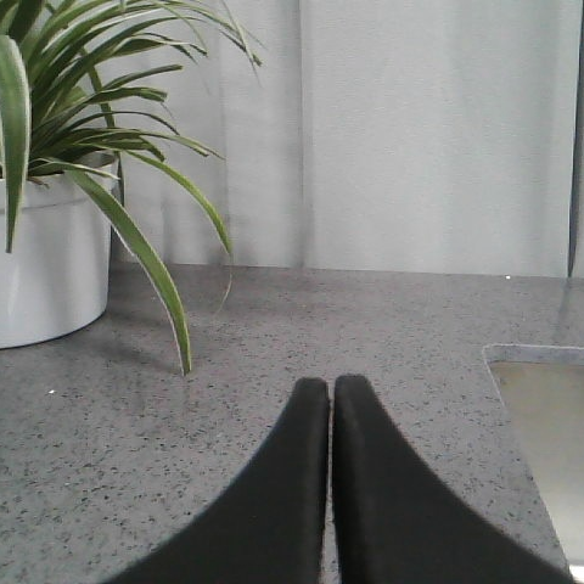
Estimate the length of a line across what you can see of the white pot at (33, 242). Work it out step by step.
Physical span ~ 12.5 cm
Endpoints: (33, 183), (33, 343)
Apparent span = 343 - 183 = 160 px
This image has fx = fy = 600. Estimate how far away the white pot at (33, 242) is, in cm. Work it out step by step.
Depth = focal length * physical span / apparent span = 600 * 12.5 / 160 = 46.9 cm
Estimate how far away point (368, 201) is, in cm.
64.0
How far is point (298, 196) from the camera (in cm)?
64.4
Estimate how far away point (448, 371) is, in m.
0.444
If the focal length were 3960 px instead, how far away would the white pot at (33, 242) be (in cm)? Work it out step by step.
Depth = focal length * physical span / apparent span = 3960 * 12.5 / 160 = 309.4 cm
